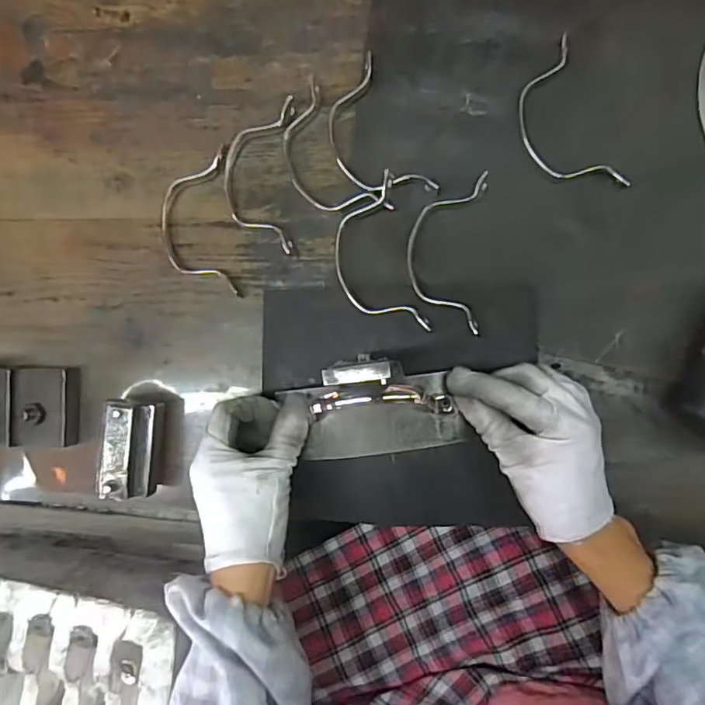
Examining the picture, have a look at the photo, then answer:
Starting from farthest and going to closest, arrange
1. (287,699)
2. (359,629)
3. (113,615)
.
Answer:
(359,629) → (113,615) → (287,699)

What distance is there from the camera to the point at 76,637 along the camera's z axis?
40.6 centimetres

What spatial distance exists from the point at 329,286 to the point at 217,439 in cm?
14.6

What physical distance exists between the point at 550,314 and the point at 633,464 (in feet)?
0.413

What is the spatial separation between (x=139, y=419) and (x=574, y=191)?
14.37 inches

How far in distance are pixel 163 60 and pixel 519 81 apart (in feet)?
0.951

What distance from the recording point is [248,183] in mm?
451

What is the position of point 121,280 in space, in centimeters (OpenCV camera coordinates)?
(-19.2, -6.0, 46.1)

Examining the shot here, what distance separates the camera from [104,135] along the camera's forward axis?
46.6 cm

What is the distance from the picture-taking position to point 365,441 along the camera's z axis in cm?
38.2

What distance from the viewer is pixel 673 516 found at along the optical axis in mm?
401

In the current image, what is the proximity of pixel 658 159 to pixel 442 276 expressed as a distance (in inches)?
6.92

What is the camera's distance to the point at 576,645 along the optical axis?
0.421m

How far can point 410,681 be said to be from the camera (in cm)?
45.0

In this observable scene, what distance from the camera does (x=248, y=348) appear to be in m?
0.444

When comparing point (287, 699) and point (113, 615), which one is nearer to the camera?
point (287, 699)

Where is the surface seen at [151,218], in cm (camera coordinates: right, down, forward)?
(-16.6, -11.1, 46.0)

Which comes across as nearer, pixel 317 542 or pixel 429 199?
pixel 429 199

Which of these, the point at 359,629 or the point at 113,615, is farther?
the point at 359,629

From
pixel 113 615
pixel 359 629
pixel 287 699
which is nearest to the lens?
pixel 287 699

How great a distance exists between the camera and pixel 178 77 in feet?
1.510

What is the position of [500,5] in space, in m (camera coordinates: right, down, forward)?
(0.113, -0.265, 0.424)

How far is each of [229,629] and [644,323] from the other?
351 mm
